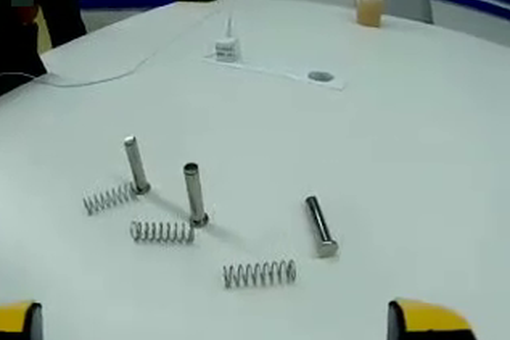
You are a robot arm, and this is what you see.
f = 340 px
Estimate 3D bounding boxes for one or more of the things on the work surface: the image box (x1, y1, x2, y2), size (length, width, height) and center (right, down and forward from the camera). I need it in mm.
- metal pin: [183, 163, 209, 227], [14, 13, 56], [-47, 23, 267] mm

